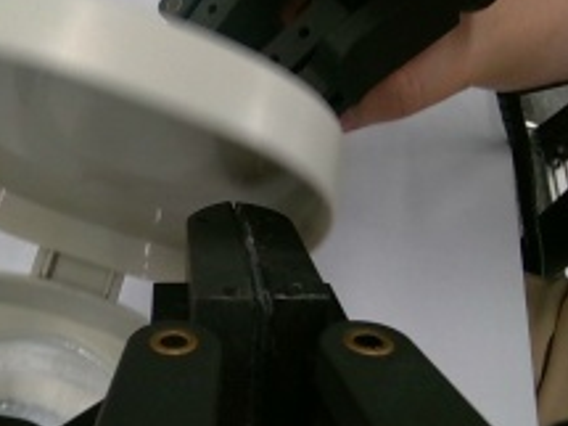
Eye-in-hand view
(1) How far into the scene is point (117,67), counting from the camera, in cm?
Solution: Estimated at 7.5 centimetres.
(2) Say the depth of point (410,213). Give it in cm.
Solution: It's about 32.4 centimetres away.
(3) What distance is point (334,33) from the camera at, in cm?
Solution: Roughly 15.1 centimetres.
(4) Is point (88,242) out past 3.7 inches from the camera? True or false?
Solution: True
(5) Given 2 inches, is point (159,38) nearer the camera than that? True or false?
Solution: False
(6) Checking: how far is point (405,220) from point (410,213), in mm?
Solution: Best guess: 7 millimetres.
